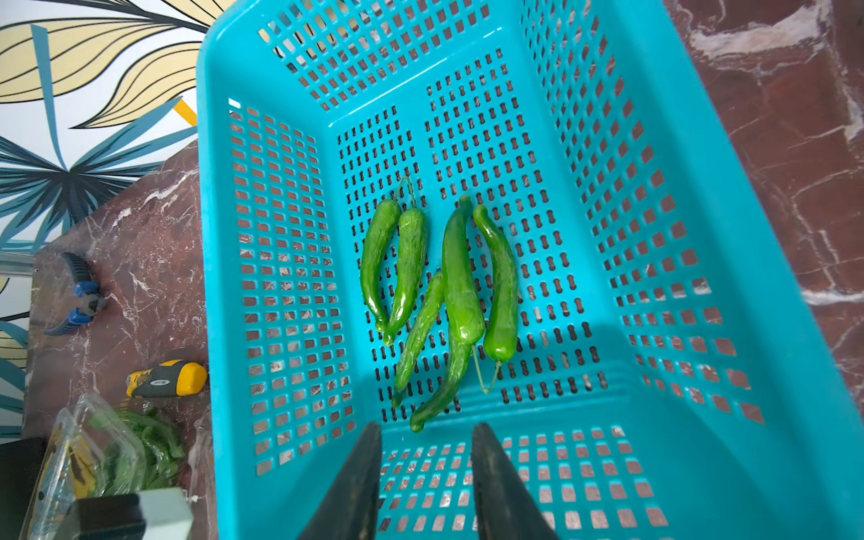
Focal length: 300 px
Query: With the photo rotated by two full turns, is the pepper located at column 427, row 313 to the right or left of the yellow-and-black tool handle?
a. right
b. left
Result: a. right
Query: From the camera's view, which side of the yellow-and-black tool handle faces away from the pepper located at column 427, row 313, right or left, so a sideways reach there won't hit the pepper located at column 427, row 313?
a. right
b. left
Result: b. left
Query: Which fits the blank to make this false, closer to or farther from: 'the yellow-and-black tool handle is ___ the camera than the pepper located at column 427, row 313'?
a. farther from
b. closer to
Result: b. closer to
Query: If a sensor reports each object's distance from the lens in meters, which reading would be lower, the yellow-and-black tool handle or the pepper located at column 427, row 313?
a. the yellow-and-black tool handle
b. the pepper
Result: b. the pepper
